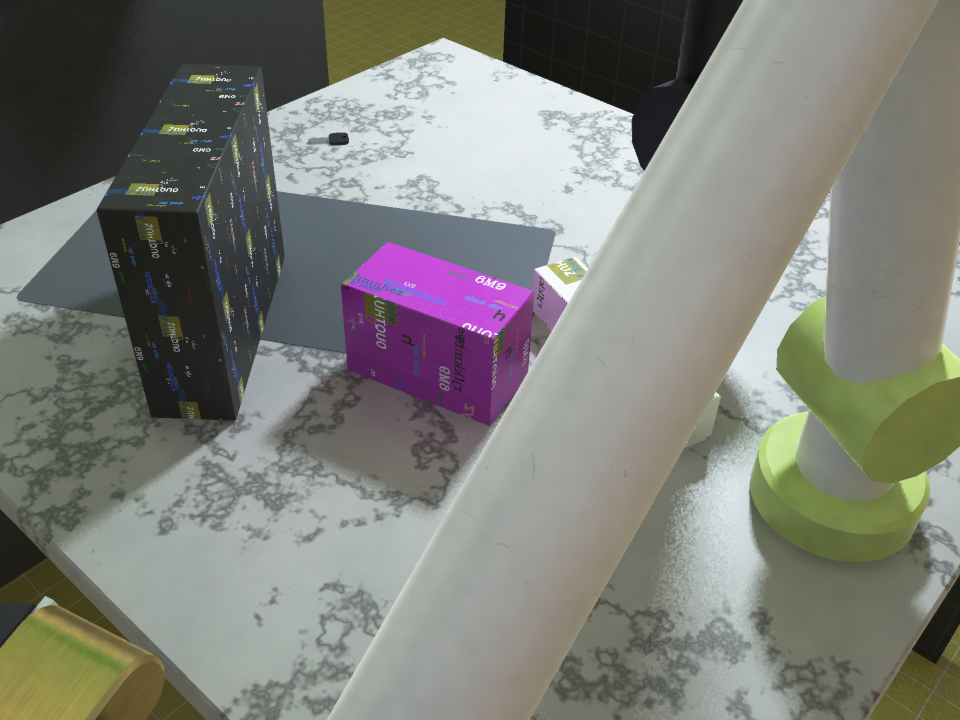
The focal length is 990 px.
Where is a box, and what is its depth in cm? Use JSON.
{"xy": [197, 240], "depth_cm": 59.0}
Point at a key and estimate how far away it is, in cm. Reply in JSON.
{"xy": [332, 139], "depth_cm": 98.5}
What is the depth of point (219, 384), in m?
0.67
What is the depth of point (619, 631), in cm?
57.0
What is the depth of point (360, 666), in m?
0.35
